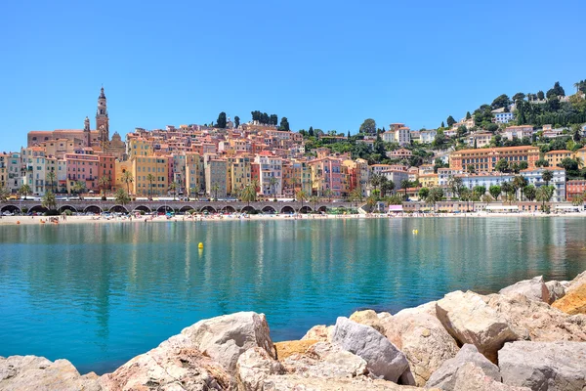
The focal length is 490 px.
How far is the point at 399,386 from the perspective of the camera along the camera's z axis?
5.98 meters

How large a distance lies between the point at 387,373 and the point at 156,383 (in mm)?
3473

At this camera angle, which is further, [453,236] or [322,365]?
[453,236]

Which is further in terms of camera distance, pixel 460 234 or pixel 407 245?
pixel 460 234

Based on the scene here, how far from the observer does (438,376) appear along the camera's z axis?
7461 mm

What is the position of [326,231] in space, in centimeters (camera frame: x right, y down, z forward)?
(440, 466, 6406)

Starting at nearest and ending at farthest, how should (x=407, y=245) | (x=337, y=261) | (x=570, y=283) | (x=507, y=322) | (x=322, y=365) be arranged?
(x=322, y=365) → (x=507, y=322) → (x=570, y=283) → (x=337, y=261) → (x=407, y=245)

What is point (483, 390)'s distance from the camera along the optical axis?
6164 millimetres

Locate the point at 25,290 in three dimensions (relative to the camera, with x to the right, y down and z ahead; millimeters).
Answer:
(-11572, 4125, 21234)

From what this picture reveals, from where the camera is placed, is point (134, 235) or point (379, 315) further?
point (134, 235)

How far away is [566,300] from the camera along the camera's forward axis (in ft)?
40.4

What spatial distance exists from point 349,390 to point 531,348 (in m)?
3.90

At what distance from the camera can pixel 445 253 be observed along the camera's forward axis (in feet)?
115

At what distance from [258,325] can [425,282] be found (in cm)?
1633

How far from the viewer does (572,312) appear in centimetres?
1158

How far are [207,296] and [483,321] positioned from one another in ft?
42.2

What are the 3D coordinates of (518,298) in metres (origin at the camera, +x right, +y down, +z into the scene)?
(4.95, 2.26, 10.77)

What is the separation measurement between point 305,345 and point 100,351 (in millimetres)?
6993

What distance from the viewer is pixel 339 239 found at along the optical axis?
48812 mm

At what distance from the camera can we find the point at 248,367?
6.35 m

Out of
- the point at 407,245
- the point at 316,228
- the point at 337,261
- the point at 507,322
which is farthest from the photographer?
the point at 316,228

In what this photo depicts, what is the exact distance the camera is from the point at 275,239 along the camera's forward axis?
49.5 meters

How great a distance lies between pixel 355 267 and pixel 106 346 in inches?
676
